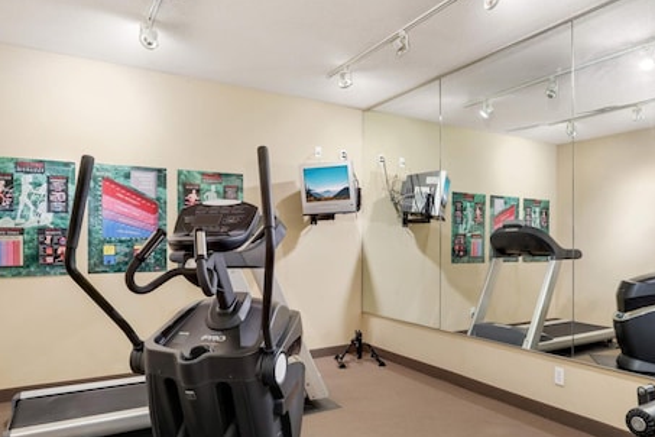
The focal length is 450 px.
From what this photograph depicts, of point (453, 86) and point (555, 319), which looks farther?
point (453, 86)

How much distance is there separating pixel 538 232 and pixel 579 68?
4.54 feet

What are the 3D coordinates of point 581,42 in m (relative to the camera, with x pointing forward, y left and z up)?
(3.35, -1.91, 1.31)

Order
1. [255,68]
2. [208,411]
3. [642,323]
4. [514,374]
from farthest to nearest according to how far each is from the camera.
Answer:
[255,68], [514,374], [642,323], [208,411]

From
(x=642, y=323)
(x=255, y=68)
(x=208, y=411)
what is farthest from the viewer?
(x=255, y=68)

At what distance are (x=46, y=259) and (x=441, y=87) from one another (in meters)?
3.85

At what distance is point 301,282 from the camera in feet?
16.1

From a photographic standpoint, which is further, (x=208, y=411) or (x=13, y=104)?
(x=13, y=104)

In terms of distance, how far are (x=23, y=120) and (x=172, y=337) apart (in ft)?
8.92

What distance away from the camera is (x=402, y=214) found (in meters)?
5.10

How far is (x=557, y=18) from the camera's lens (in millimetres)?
3168

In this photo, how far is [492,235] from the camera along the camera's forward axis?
3897mm

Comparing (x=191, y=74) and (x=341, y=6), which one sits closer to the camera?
(x=341, y=6)

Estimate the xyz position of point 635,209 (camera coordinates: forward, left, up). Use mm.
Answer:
(3404, -2418, 73)

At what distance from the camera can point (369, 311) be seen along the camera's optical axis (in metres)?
5.26

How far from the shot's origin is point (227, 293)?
2089 mm

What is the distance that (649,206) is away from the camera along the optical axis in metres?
3.32

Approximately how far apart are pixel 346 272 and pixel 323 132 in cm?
162

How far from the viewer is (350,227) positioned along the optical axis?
527 cm

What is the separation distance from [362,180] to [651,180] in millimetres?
2926

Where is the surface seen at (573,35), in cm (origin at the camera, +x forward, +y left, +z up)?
(327, -180, 133)

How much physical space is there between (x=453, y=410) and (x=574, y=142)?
2364mm

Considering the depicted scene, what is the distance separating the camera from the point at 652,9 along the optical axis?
2904 millimetres
